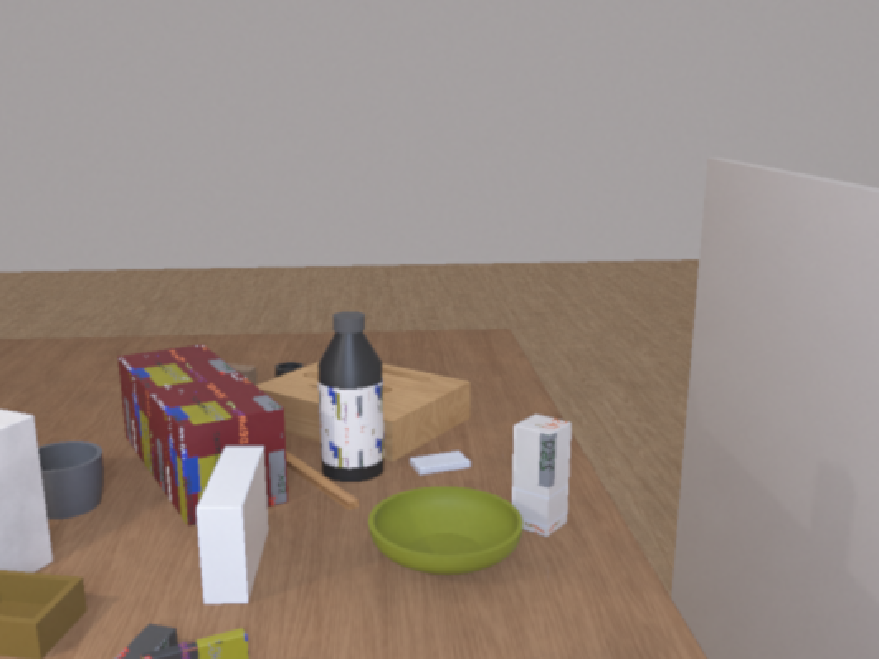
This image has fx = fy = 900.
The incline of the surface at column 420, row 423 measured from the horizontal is 90°.
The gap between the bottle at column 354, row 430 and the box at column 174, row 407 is 5 cm.
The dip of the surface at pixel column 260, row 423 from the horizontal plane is 90°.
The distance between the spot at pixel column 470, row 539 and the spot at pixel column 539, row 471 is 8 cm.
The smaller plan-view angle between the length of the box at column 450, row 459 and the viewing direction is 69°.
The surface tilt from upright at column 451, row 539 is 88°.
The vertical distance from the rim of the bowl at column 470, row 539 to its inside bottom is 3 cm.
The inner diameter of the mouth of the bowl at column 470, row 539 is 11 cm.
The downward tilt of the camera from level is 15°.
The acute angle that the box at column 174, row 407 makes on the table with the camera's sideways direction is 59°.
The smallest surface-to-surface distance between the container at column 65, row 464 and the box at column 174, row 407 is 5 cm.
